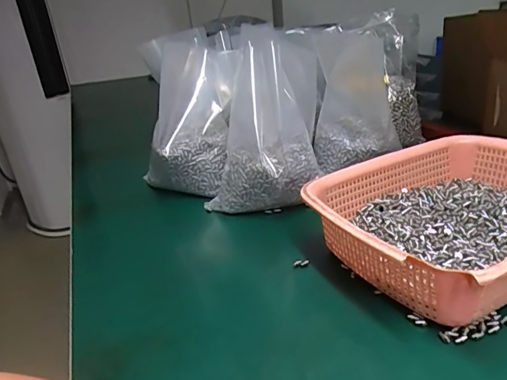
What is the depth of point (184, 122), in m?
0.541
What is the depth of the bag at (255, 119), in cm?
52.7
